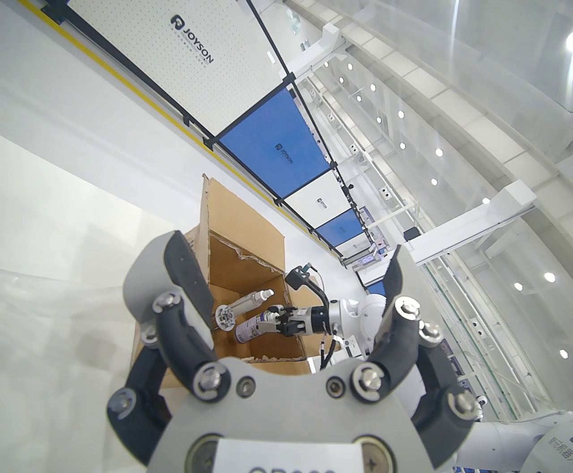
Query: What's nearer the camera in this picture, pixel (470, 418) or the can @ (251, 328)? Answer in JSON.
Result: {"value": "pixel (470, 418)"}
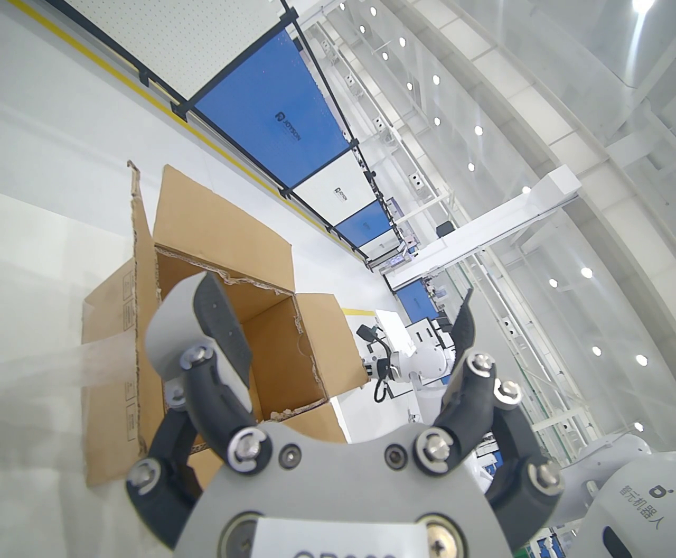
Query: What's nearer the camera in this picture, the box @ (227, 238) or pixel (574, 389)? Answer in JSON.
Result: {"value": "box @ (227, 238)"}
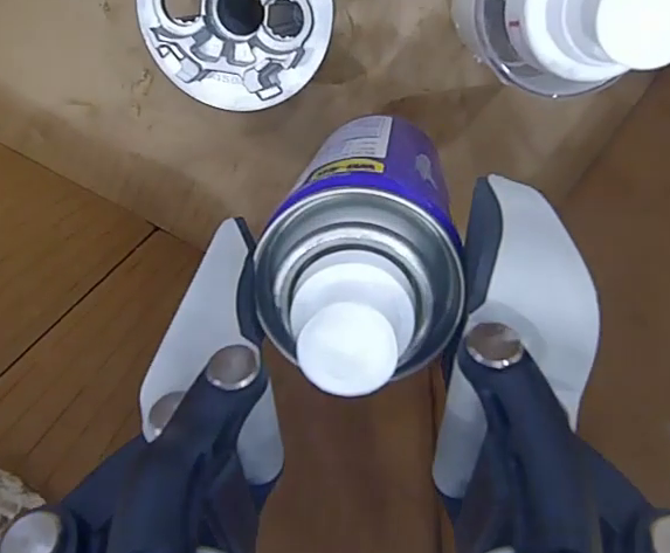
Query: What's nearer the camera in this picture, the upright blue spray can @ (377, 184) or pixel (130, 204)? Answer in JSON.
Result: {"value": "upright blue spray can @ (377, 184)"}
